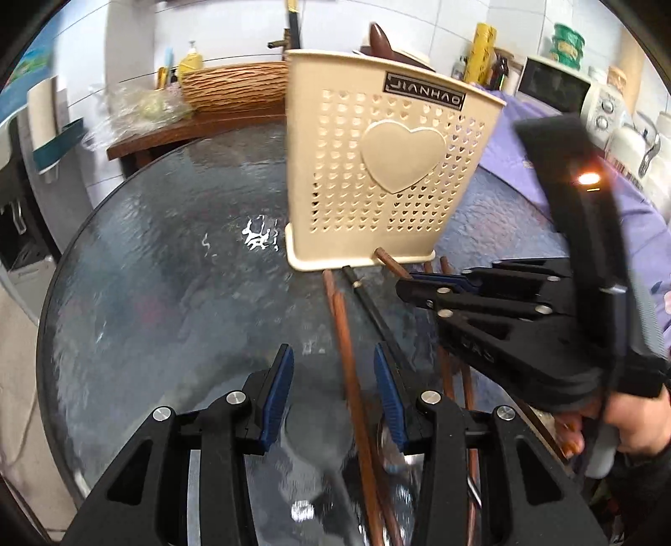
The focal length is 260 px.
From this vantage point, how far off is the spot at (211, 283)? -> 184 mm
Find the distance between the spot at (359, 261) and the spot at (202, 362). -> 140 mm
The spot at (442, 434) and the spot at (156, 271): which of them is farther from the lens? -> the spot at (156, 271)
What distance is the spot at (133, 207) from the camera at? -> 244 mm
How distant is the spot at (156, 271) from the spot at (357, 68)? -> 212 mm
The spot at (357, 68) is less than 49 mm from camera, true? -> no
